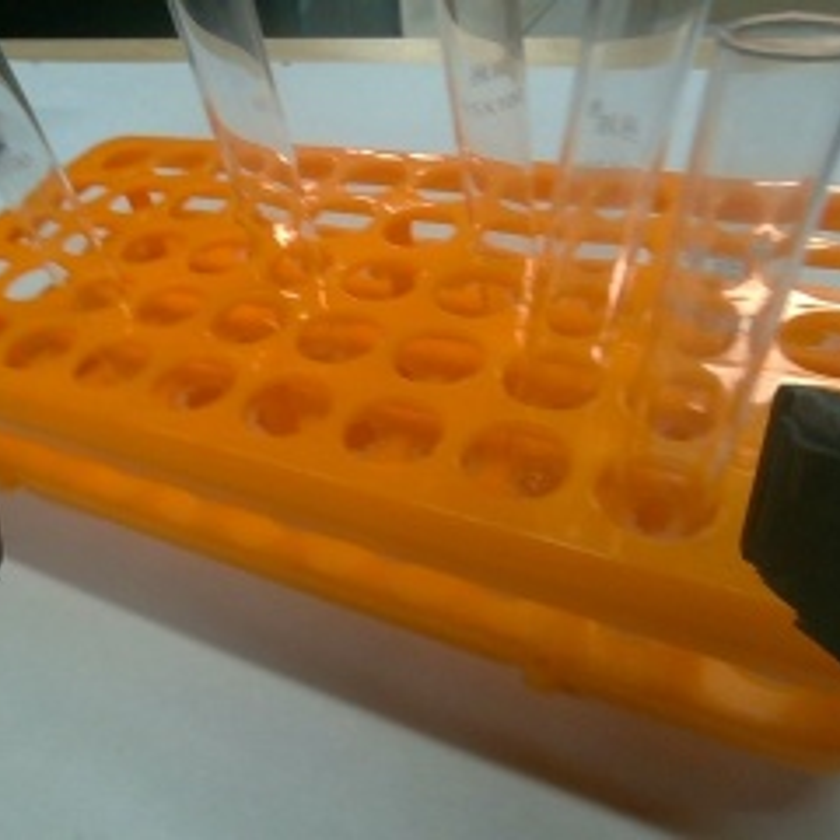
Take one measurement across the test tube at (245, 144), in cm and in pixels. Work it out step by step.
Actual size ≈ 1.4 cm
Edges: (222, 152), (289, 130)
Apparent size = sqrt((289 - 222)^2 + (152 - 130)^2) = 71 px
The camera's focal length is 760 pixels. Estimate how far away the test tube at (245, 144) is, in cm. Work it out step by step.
Depth = focal length * actual size / apparent size = 760 * 1.4 / 71 = 15.0 cm
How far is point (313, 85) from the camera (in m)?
0.40
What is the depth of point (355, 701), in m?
0.15
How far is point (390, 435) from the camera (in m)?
0.14
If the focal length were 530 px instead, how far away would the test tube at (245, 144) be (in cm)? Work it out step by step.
Depth = focal length * actual size / apparent size = 530 * 1.4 / 71 = 10.5 cm
